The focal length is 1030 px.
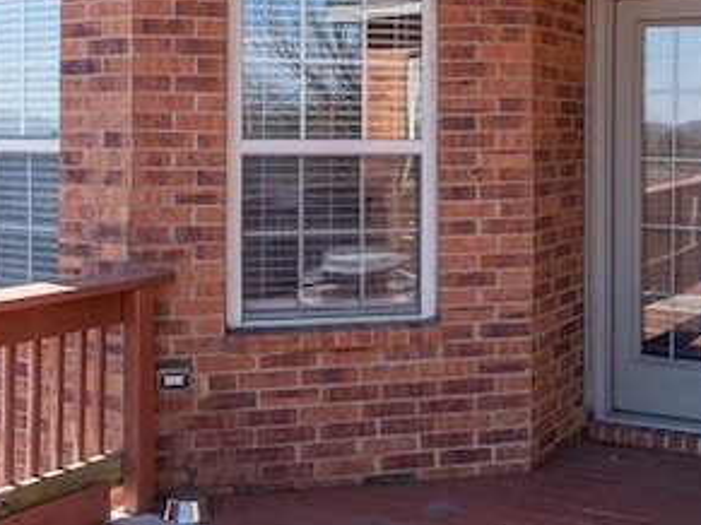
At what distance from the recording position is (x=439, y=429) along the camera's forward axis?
4.38 meters

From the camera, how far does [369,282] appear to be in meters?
4.34

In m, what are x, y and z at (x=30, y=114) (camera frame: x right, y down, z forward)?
(-1.37, -0.64, 4.50)

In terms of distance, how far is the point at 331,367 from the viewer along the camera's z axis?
14.0 feet

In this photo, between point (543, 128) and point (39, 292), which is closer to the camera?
point (39, 292)

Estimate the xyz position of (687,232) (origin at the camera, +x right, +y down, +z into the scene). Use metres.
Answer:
(1.55, -0.13, 4.67)

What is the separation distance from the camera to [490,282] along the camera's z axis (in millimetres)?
4314

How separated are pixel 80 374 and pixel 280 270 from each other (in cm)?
88

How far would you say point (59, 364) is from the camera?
3716 mm

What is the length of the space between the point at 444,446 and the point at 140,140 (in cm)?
176

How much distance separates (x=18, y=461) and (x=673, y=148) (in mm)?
3150

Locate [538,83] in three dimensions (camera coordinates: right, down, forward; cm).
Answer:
(80, -76, 429)

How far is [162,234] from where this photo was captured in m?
4.09

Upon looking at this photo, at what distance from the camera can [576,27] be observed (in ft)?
15.1

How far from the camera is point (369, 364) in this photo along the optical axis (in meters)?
4.29

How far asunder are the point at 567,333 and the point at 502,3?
1.54 metres

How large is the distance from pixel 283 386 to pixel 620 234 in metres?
1.74

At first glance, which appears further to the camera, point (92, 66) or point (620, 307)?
point (620, 307)

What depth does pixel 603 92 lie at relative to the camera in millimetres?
4715

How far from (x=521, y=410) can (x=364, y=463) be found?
69 cm
